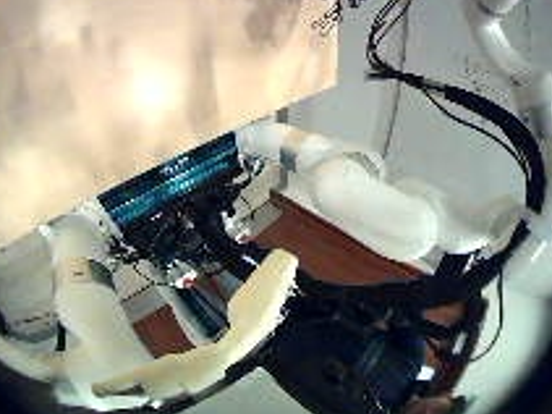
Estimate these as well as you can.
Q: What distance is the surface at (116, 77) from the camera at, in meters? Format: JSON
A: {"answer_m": 0.170}
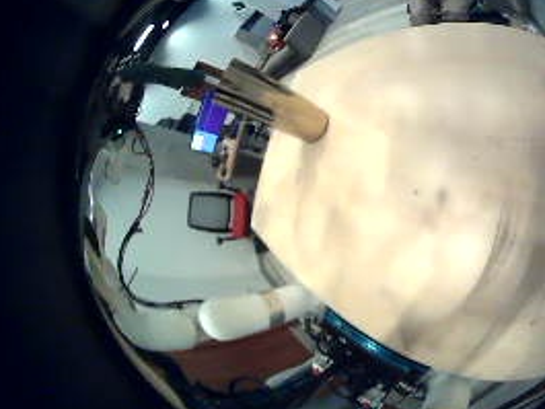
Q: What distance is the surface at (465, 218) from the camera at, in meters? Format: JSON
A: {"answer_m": 0.092}
